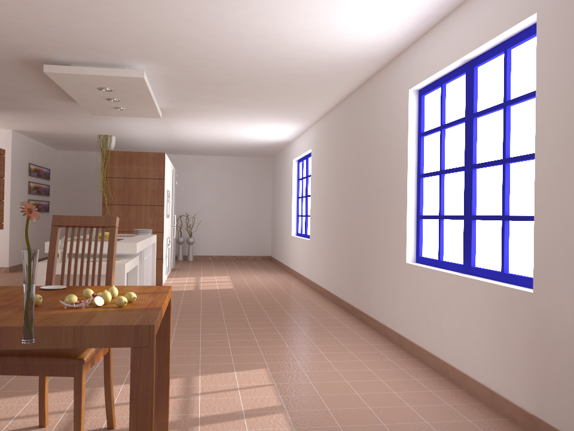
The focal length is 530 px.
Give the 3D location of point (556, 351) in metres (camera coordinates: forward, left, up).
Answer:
(2.53, -1.28, -0.64)

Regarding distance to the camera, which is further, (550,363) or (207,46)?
(207,46)

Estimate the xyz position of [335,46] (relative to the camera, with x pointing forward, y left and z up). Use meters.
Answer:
(4.41, -0.41, 1.41)

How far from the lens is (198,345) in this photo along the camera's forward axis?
4.36 meters

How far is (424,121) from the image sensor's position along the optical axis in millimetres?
4353

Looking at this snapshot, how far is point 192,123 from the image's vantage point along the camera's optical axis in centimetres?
828

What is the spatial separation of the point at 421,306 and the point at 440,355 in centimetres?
45

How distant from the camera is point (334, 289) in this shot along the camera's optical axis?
22.1 feet

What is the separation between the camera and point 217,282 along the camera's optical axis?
8.50 metres

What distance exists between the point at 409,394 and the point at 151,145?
29.1ft

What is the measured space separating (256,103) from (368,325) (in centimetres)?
313

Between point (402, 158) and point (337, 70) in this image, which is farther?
point (337, 70)

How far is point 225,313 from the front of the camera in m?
5.82

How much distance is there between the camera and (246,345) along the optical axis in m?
4.39

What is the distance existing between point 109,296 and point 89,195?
36.4 feet

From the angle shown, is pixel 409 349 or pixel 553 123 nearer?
pixel 553 123

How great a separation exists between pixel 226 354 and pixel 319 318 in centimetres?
172

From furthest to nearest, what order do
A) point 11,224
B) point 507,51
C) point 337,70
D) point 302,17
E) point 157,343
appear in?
point 11,224 → point 337,70 → point 302,17 → point 507,51 → point 157,343

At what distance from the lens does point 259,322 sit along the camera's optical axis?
17.6 ft

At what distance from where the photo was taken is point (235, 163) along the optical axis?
505 inches

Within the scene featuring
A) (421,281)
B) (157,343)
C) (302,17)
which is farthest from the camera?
(421,281)

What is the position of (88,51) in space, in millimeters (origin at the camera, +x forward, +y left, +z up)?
(4665, 1759, 1447)

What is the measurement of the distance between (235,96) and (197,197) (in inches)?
261
